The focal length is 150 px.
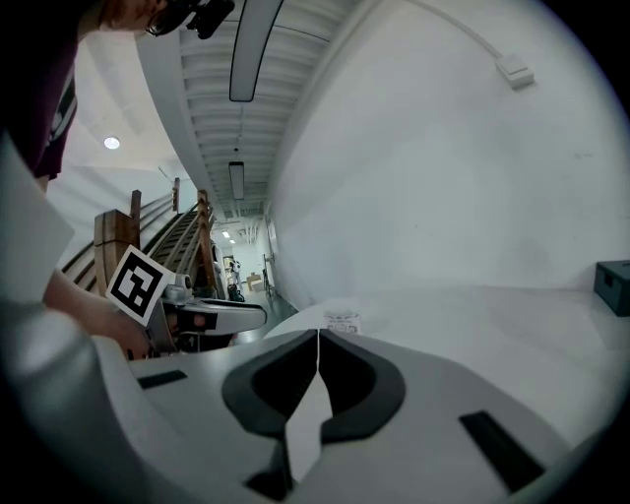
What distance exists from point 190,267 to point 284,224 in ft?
4.692

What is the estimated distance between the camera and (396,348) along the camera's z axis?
0.071m

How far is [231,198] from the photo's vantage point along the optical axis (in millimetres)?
3072

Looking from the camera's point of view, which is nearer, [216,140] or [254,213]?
[216,140]

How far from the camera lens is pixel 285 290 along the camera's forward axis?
279.3 cm

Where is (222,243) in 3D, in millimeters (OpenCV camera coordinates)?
(-2447, -234, 3507)

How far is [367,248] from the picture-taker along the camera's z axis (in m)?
0.756

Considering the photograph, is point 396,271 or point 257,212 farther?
point 257,212

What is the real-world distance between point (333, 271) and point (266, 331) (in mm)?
1521

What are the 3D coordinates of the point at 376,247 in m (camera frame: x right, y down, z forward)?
(0.291, -0.024, 0.697)

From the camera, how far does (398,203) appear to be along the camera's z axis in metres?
0.550

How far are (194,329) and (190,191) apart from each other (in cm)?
518.5

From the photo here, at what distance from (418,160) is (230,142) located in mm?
2262

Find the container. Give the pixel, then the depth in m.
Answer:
(343,323), 0.258 m

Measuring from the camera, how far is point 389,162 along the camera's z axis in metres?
0.542

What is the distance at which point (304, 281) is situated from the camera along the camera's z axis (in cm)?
172.5

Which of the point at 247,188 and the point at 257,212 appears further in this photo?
the point at 257,212

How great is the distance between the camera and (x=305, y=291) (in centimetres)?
176.5
